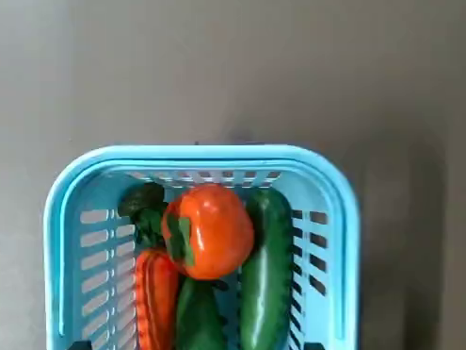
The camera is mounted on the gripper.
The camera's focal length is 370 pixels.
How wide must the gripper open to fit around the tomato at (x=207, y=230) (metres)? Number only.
0.078
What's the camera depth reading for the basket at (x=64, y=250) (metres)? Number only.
0.237
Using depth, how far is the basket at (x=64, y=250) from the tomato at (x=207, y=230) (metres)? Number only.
0.110
